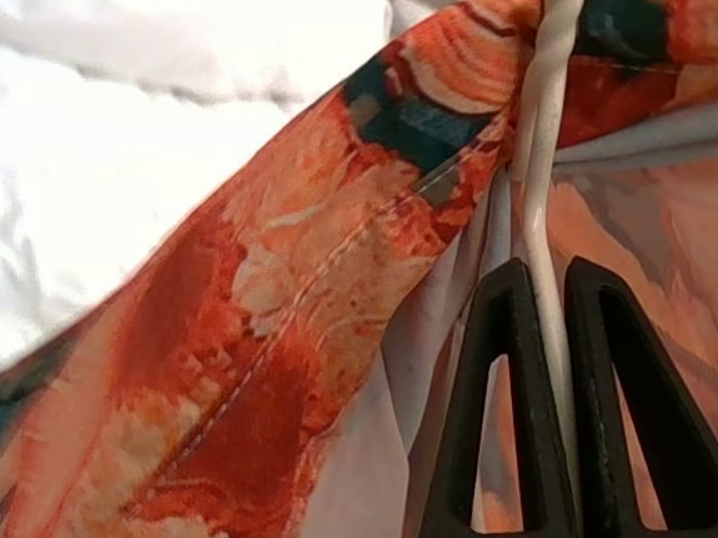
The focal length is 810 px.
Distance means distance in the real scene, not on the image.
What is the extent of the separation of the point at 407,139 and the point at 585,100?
0.091 feet

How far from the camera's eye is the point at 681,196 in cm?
13.1

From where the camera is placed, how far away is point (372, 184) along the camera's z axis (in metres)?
0.122

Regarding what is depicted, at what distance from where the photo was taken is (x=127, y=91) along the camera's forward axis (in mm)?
878

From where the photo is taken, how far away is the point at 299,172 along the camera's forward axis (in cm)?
12.5

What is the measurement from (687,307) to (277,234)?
72 mm

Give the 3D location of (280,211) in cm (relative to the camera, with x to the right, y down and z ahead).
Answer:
(-1.1, -0.9, 12.6)

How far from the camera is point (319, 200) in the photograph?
0.124 m

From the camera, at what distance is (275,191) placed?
127 mm

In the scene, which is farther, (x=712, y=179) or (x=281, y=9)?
(x=281, y=9)

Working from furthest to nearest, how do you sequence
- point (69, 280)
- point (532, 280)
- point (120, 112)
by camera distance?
1. point (120, 112)
2. point (69, 280)
3. point (532, 280)

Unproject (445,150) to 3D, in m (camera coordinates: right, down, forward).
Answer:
(0.013, -0.018, 0.121)

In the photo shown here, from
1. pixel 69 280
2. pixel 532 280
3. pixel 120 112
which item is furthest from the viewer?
pixel 120 112

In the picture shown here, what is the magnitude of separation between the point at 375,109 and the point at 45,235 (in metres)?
0.562

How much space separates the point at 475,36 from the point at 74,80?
792mm

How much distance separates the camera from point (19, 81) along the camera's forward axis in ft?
2.616

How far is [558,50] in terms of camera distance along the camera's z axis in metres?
0.115

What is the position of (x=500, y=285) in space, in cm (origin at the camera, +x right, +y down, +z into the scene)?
(2.0, 0.2, 11.4)

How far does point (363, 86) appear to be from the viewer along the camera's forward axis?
4.88 inches

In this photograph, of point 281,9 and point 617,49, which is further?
point 281,9

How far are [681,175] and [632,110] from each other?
0.053 feet

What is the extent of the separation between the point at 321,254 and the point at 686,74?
0.199 ft
